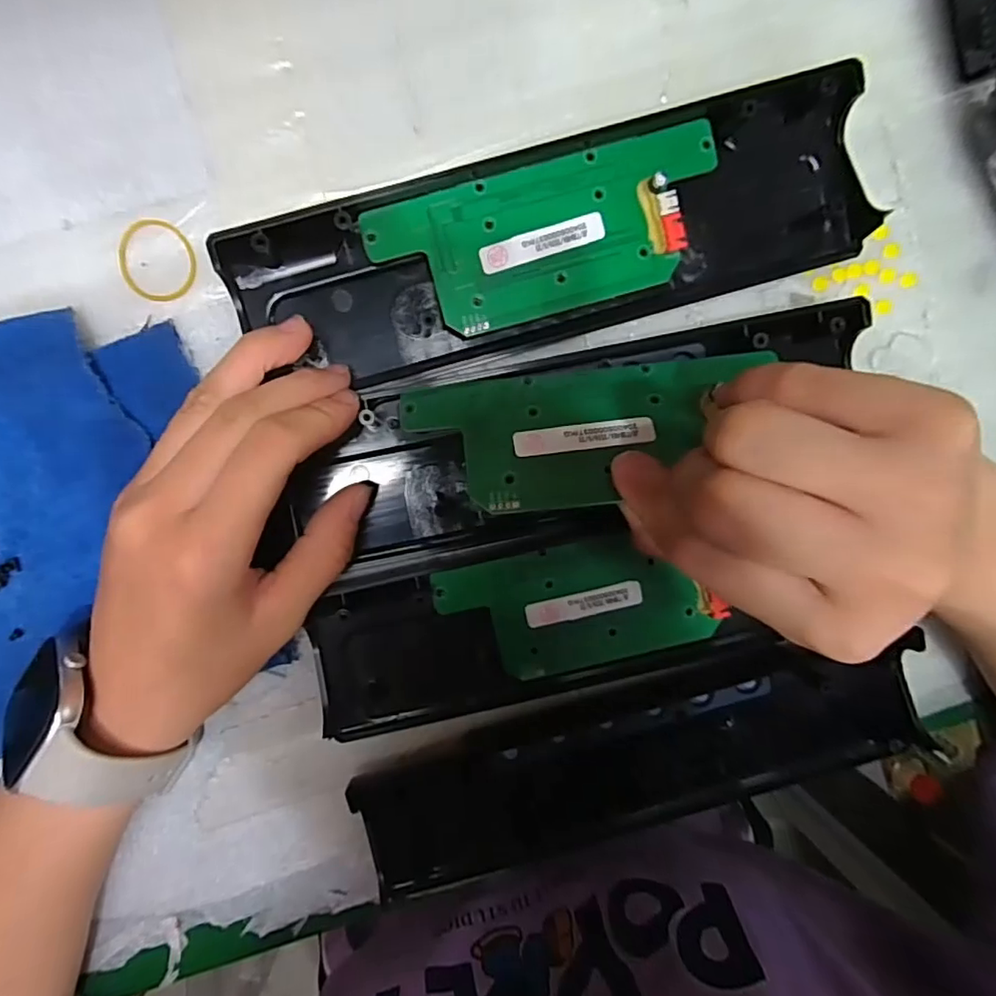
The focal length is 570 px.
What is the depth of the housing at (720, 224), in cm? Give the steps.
Edge pixels: (239, 323), (850, 155)
Actual span ≈ 24.7 cm
Apparent span = sqrt((850 - 239)^2 + (323 - 155)^2) = 634 px
Distance from the camera = focal length * actual span / apparent span = 570 * 24.7 / 634 = 22.2 cm
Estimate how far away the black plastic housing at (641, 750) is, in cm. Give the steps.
Edge pixels: (348, 807), (924, 641)
Actual span ≈ 26.1 cm
Apparent span = sqrt((924 - 348)^2 + (807 - 641)^2) = 599 px
Distance from the camera = focal length * actual span / apparent span = 570 * 26.1 / 599 = 24.8 cm
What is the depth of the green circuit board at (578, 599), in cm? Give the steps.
Edge pixels: (431, 576), (728, 616)
Actual span ≈ 12.6 cm
Apparent span = sqrt((728 - 431)^2 + (616 - 576)^2) = 300 px
Distance from the camera = focal length * actual span / apparent span = 570 * 12.6 / 300 = 23.9 cm
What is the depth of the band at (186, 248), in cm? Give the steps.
Edge pixels: (157, 218), (157, 302)
Actual span ≈ 3.3 cm
Apparent span = 302 - 218 = 84 px
Distance from the camera = focal length * actual span / apparent span = 570 * 3.3 / 84 = 22.4 cm
